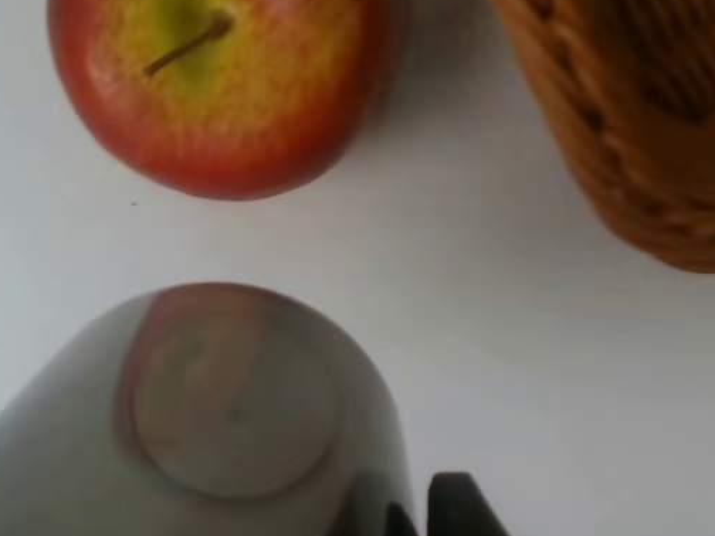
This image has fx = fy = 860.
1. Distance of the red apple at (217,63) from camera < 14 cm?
No.
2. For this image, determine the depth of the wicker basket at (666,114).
Approximately 24.2 cm.
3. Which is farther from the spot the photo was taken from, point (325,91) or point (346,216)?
Point (346,216) is more distant.
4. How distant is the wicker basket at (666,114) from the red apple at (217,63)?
Just about 12.7 cm.
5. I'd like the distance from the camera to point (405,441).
Roughly 26.9 cm from the viewpoint.
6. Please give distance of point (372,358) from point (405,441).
Looks like 2.8 cm.
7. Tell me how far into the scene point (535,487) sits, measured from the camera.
Maybe 27.1 cm.
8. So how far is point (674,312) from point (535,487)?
Estimated: 6.9 cm.
